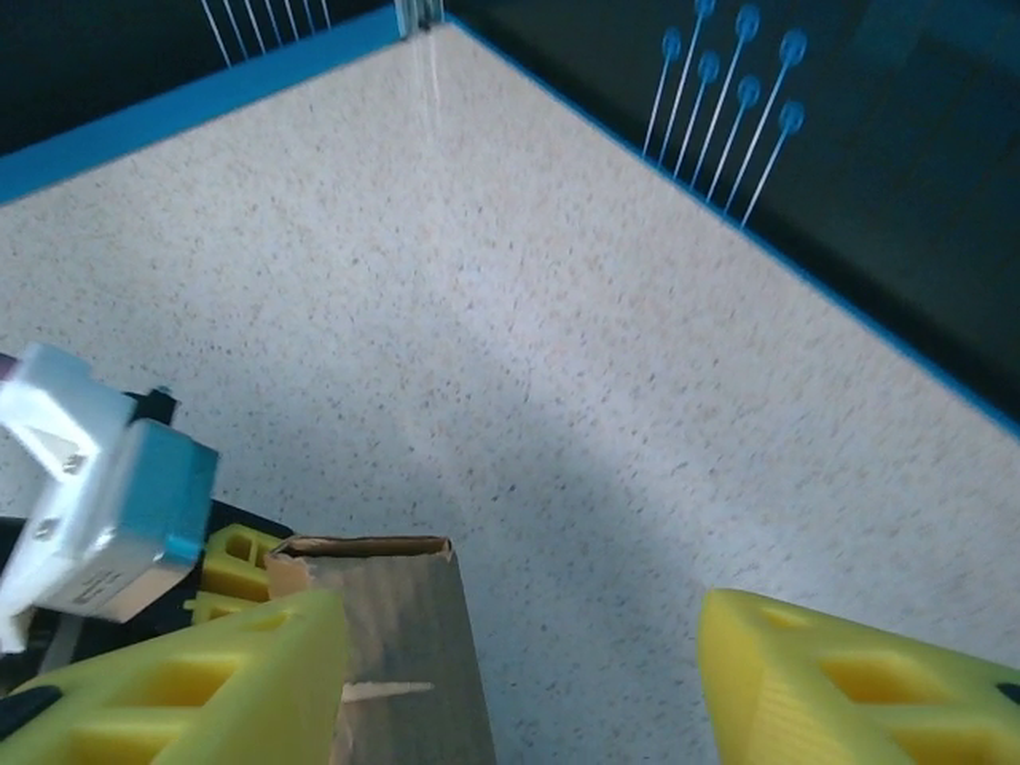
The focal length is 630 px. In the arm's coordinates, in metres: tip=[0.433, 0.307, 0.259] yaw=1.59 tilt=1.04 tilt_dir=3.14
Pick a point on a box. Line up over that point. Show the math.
Box: pixel (411, 708)
Where the gripper would land: (503, 740)
Offset right in the picture ≈ -0.025 m
Offset up in the picture ≈ -0.004 m
Picture right, in the arm's axes = (cos(yaw), sin(yaw)) = (cos(1.59), sin(1.59)) = (-0.019, 1.000)
Picture up, in the arm's axes = (-sin(yaw), cos(yaw)) = (-1.000, -0.019)
Move = offset right × picture right + offset up × picture up = -0.025 × (-0.019, 1.000) + (-0.004) × (-1.000, -0.019) = (0.004, -0.025) m
New position = tip + move = (0.433, 0.307) + (0.004, -0.025) = (0.437, 0.282) m
Length of the move = √(0.004² + (-0.025)²) = 0.025 m
Lined up already (within 0.02 m)? 0.025 ≥ 0.02, so no
